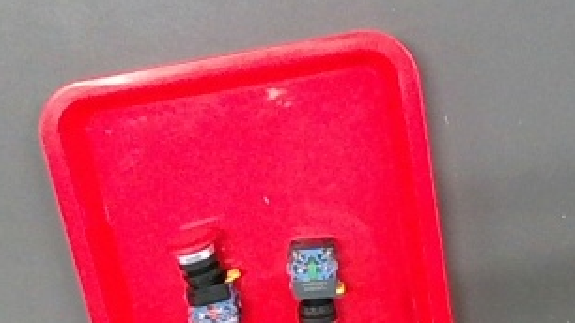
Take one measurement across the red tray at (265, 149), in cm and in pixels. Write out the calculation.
True size ~ 26.5 cm
Opposite edges: (87, 299), (440, 238)
Size in pixels = sqrt((440 - 87)**2 + (299 - 238)**2) = 358 px
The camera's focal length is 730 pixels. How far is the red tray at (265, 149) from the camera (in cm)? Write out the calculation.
Distance from the camera = focal length * true size / size in pixels = 730 * 26.5 / 358 = 54.0 cm
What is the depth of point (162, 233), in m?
0.548
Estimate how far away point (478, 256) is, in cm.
55.8
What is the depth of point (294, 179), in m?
0.537
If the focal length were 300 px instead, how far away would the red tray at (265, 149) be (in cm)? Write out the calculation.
Distance from the camera = focal length * true size / size in pixels = 300 * 26.5 / 358 = 22.2 cm
